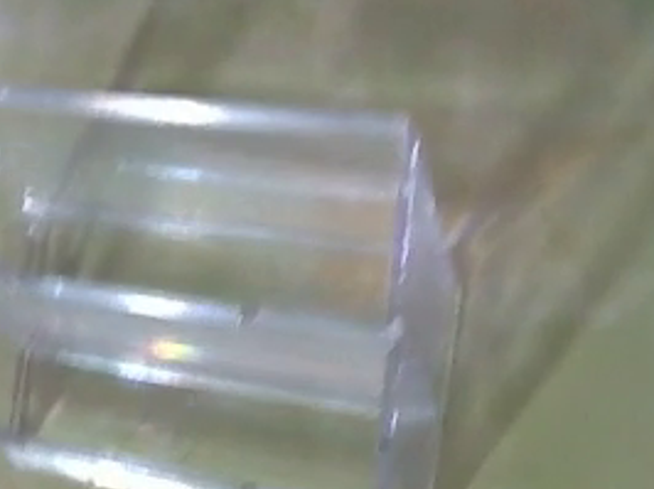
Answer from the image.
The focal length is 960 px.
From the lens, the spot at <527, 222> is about 20.5 cm away.
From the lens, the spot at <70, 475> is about 23.0 cm away.
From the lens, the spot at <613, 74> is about 20.2 cm away.
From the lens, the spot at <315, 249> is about 21.6 cm away.
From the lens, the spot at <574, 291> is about 20.1 cm away.
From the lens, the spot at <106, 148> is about 23.2 cm away.
